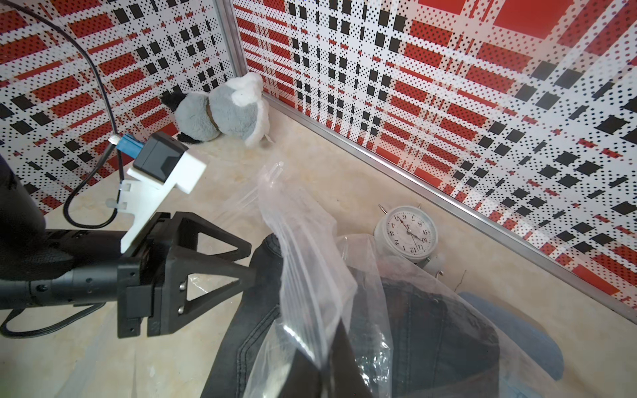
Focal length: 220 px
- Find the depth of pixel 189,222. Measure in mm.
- 250 millimeters
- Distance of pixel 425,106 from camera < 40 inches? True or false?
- true
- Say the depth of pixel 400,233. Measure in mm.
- 433 millimeters
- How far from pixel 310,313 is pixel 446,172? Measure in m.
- 0.532 meters
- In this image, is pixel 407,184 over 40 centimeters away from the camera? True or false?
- true
